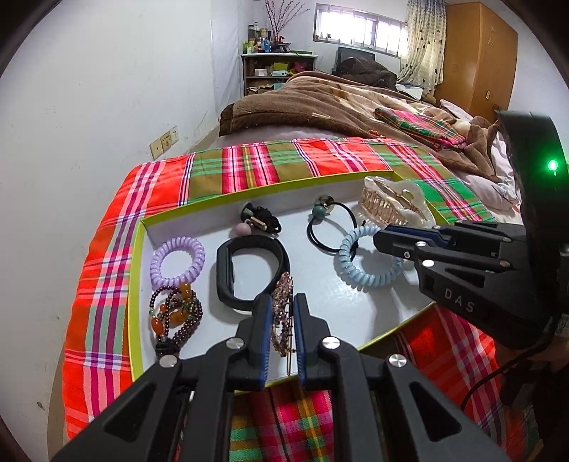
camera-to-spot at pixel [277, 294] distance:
0.127 m
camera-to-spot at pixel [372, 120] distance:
0.558 m
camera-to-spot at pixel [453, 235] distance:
0.127 m
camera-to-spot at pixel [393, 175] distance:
0.224 m
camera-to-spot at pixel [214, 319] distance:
0.143 m
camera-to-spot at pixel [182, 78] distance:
0.883 m
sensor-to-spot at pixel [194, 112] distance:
1.131 m
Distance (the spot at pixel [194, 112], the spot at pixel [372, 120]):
1.107 m
